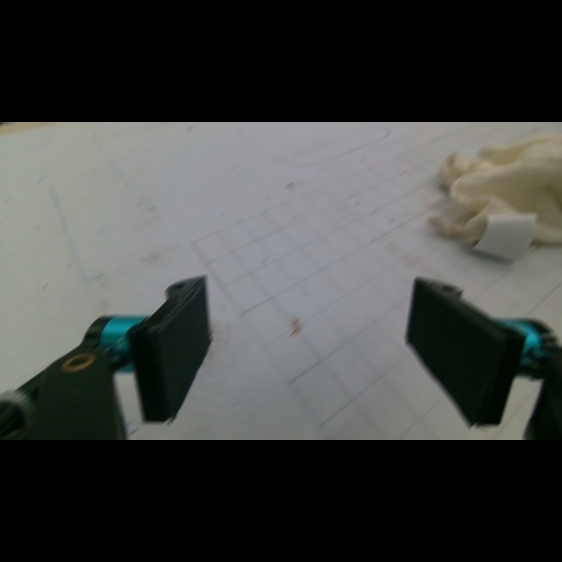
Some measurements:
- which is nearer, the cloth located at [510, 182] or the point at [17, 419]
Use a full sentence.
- Looking at the cloth located at [510, 182] and the point at [17, 419], the camera sits closer to the point at [17, 419].
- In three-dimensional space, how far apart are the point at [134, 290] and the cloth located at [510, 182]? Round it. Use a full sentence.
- The point at [134, 290] and the cloth located at [510, 182] sit about 27cm from each other.
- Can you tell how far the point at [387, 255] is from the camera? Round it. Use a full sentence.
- From the lens, the point at [387, 255] is about 20cm away.
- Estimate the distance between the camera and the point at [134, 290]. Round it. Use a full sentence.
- The distance from the camera to the point at [134, 290] is 18cm.
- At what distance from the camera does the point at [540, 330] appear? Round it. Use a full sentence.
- The point at [540, 330] lies at roughly 7cm from the camera.
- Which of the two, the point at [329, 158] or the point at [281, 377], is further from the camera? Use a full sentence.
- Between the point at [329, 158] and the point at [281, 377], the more distant from the lens is the point at [329, 158].
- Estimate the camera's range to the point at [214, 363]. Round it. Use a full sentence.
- The point at [214, 363] sits 15cm from the camera.
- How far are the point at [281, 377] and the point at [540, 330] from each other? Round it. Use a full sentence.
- The 3D distance between the point at [281, 377] and the point at [540, 330] comes to 10cm.
